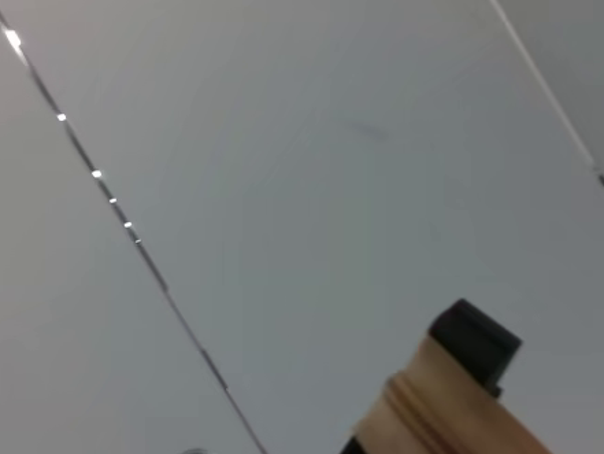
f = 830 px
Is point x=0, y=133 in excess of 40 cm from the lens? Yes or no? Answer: Yes.
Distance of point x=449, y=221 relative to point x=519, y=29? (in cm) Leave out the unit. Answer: 19.3
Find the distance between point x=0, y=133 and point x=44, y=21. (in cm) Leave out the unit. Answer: 10.7
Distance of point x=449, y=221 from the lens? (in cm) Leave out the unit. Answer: 76.8
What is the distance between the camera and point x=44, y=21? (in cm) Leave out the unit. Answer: 75.9
